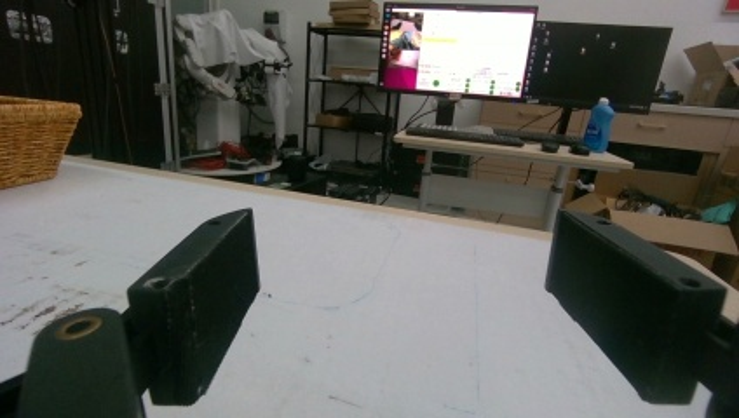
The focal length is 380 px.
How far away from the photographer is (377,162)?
10.240 ft

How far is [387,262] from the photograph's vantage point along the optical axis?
0.31m

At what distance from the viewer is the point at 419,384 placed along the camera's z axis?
18.2cm

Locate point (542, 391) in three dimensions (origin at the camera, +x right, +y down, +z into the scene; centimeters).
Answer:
(8.5, 8.9, 18.3)

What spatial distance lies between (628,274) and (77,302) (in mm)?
270

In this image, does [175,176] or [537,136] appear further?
[537,136]

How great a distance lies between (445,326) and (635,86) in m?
1.62

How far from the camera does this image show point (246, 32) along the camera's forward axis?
114.74 inches

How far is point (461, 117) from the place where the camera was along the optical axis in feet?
8.79

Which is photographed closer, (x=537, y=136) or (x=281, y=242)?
(x=281, y=242)

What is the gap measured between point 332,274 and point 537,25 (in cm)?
157.6

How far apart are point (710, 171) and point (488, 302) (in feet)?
7.94

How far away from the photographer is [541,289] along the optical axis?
0.28 metres

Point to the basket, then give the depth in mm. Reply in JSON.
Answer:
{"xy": [33, 131], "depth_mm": 400}

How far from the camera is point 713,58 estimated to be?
2029mm

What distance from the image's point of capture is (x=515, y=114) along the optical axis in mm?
2235

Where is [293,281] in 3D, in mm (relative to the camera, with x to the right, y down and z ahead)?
(-53, 51, 264)

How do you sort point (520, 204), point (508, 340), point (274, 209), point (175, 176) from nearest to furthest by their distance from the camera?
point (508, 340), point (274, 209), point (175, 176), point (520, 204)
